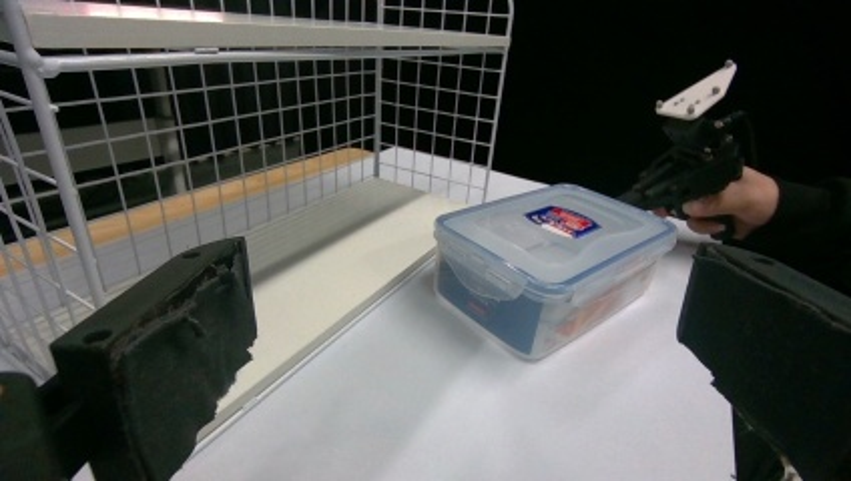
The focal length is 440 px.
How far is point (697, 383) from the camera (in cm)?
30.0
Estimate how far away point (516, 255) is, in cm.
30.2
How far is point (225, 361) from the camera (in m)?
0.080
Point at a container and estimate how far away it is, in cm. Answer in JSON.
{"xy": [550, 253], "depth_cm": 30.8}
